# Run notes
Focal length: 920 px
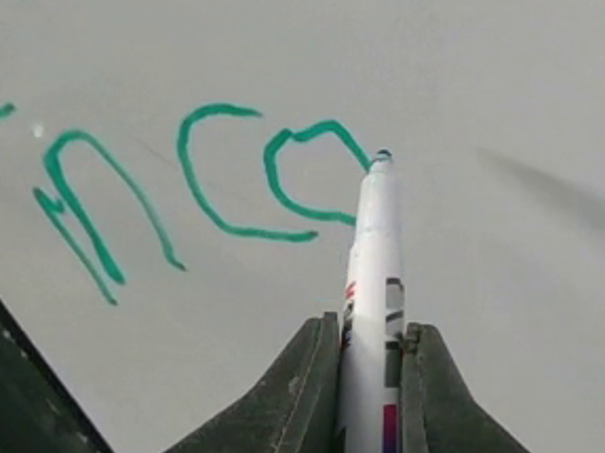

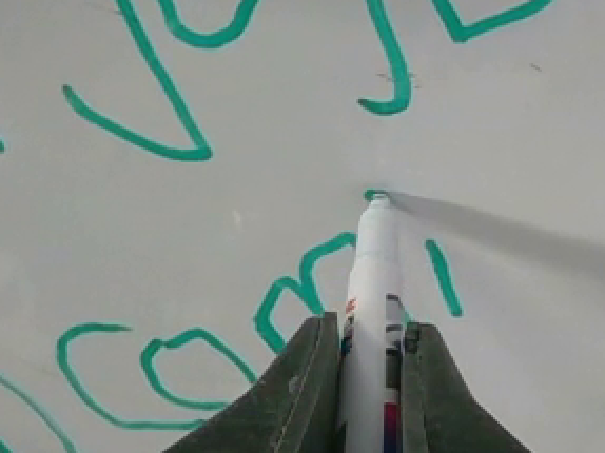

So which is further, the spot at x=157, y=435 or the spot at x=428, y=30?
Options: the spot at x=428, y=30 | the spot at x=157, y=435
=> the spot at x=157, y=435
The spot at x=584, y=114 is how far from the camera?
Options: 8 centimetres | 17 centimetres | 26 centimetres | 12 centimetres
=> 17 centimetres
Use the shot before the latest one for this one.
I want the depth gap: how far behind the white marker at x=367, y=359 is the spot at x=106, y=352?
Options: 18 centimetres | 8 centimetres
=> 18 centimetres
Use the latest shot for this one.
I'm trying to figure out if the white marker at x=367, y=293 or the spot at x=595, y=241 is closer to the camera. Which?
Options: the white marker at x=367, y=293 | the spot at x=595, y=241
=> the white marker at x=367, y=293
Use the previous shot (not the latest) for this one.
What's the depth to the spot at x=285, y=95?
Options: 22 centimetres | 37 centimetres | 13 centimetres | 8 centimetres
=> 22 centimetres
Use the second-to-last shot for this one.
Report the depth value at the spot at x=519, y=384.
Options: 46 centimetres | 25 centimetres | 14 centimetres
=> 25 centimetres
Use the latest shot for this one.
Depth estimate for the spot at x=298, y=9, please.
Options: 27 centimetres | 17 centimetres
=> 17 centimetres
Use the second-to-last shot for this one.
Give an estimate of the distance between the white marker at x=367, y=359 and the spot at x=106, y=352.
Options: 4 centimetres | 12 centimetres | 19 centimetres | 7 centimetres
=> 19 centimetres
